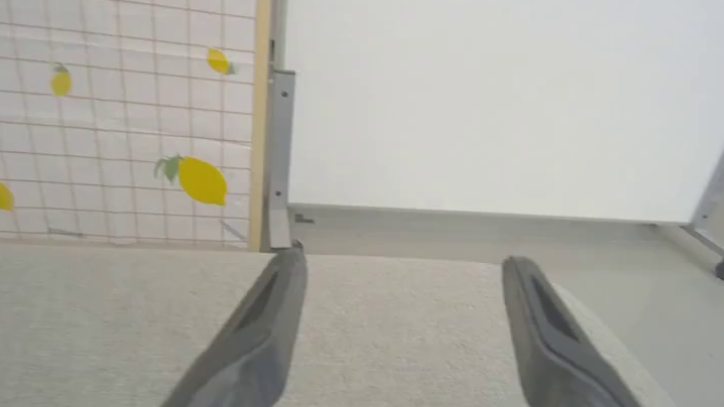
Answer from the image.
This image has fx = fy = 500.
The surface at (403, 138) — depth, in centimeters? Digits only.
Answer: 97.7
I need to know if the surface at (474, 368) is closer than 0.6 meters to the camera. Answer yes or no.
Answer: Yes
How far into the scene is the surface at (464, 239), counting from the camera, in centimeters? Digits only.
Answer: 107.4
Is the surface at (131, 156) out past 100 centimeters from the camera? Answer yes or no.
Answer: No
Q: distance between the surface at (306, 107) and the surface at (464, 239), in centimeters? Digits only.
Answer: 44.1
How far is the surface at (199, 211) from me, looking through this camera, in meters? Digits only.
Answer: 0.817
